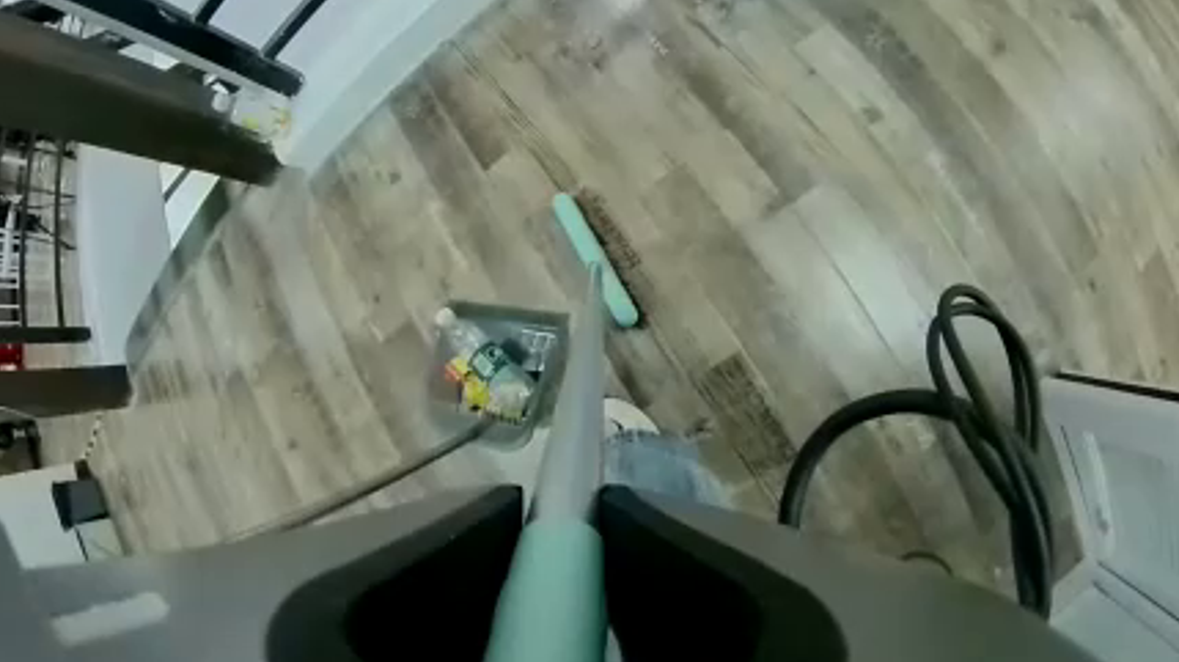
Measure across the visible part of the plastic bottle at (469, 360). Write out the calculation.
Actual size ≈ 23.9 cm
Edges: (437, 328), (524, 415)
Size in pixels = sqrt((524 - 437)^2 + (415 - 328)^2) = 123 px
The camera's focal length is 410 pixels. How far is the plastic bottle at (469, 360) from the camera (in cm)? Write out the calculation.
Distance = focal length * actual size / size in pixels = 410 * 23.9 / 123 = 79.7 cm
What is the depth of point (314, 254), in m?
0.905
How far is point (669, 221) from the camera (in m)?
0.675
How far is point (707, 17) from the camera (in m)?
0.664
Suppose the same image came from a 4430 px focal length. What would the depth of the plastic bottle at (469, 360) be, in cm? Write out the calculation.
Distance = focal length * actual size / size in pixels = 4430 * 23.9 / 123 = 860.8 cm
